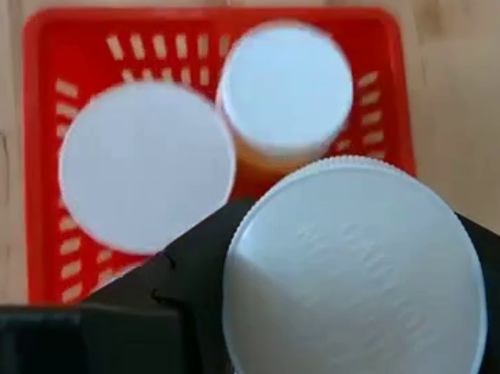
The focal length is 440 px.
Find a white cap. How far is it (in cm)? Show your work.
Location: (356, 310)
Edges: (225, 271), (480, 271)
Size in pixels = 480 - 225 = 255 px
True size ≈ 4.4 cm
Depth = focal length · true size / size in pixels = 440 · 4.4 / 255 = 7.6 cm
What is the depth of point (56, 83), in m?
0.126
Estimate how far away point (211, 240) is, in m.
0.080
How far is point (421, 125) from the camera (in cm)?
20.5
